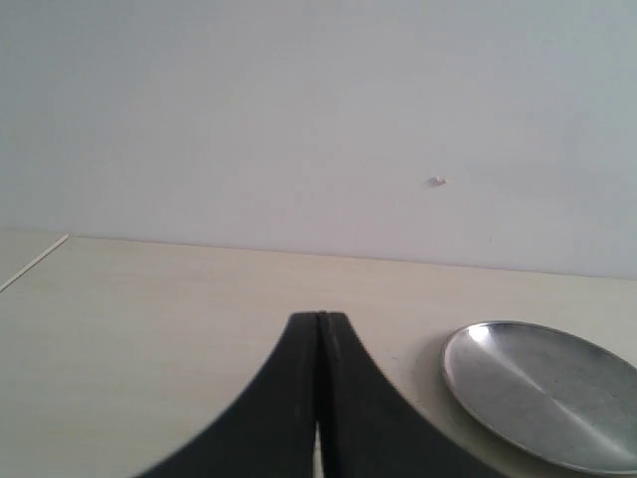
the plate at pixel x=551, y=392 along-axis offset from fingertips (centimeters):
28
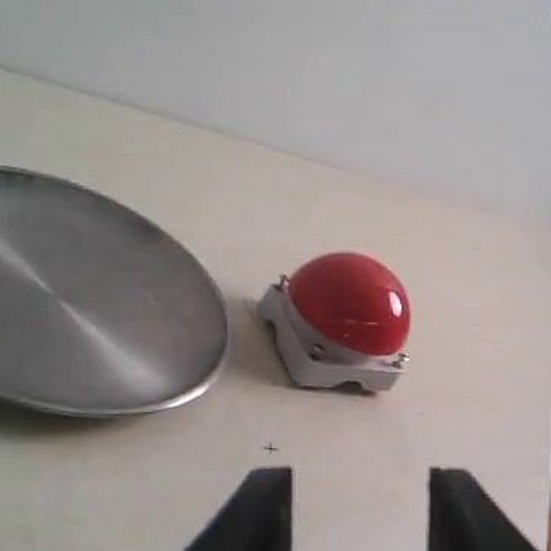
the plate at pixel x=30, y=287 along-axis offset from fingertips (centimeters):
29
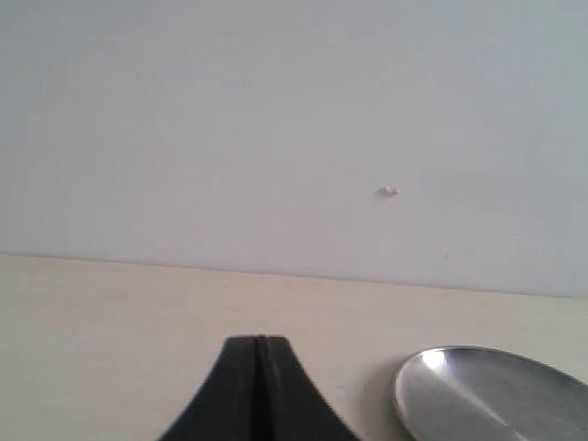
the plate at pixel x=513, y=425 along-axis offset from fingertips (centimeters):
28
